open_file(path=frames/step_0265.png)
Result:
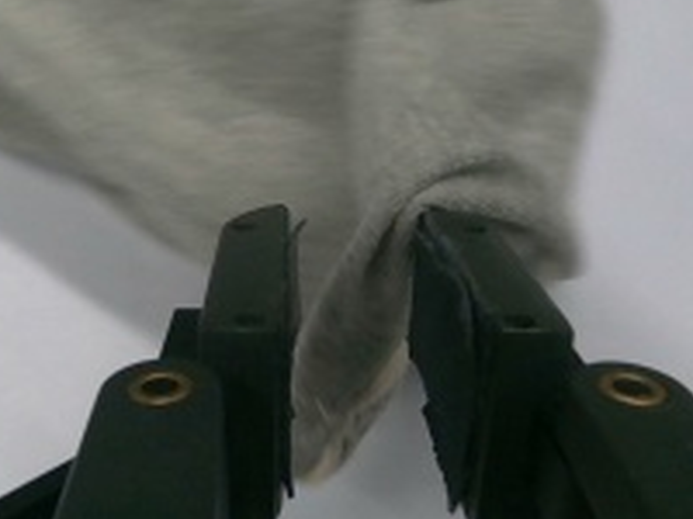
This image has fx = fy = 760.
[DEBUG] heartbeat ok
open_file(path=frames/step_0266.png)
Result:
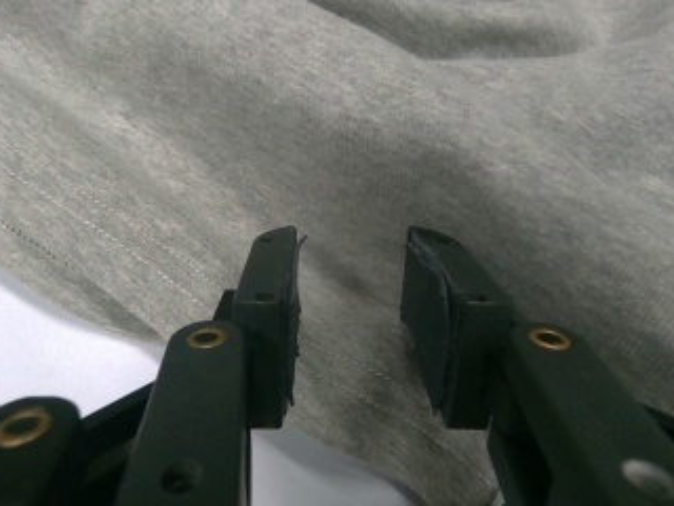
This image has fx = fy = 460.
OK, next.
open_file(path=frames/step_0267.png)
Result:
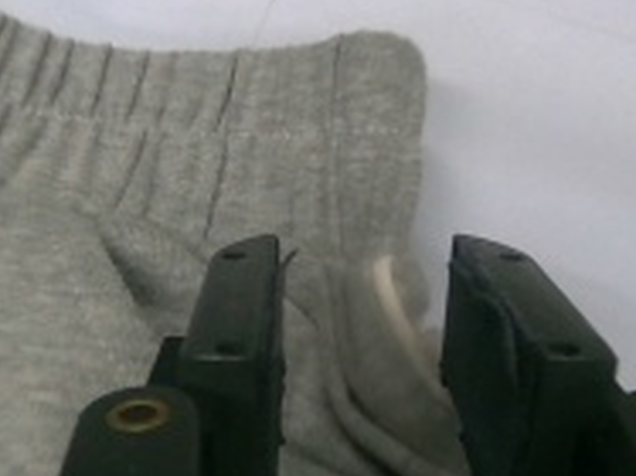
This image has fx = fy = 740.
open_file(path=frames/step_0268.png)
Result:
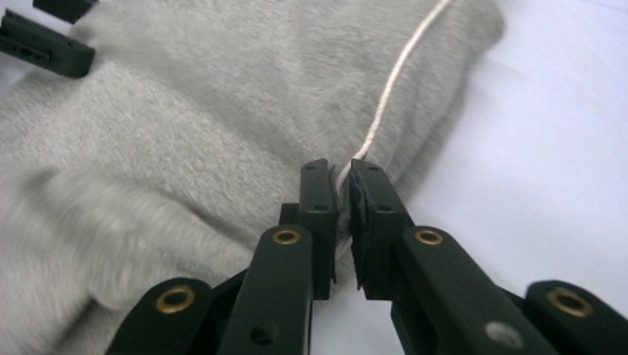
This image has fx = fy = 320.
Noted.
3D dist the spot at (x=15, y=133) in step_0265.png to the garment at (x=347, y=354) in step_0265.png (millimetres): 121
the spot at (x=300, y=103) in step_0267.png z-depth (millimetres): 142
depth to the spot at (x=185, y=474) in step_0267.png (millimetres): 62
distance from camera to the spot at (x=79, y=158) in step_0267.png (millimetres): 144
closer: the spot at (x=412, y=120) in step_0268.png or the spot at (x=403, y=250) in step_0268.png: spot at (x=403, y=250) in step_0268.png
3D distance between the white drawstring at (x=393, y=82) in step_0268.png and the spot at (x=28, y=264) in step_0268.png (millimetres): 169
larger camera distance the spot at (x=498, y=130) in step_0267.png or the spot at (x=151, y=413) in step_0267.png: spot at (x=498, y=130) in step_0267.png
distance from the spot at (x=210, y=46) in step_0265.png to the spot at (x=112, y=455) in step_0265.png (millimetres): 150
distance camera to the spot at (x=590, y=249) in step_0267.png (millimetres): 145
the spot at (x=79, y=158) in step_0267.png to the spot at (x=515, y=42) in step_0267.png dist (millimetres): 94
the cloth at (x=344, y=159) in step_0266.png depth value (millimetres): 115
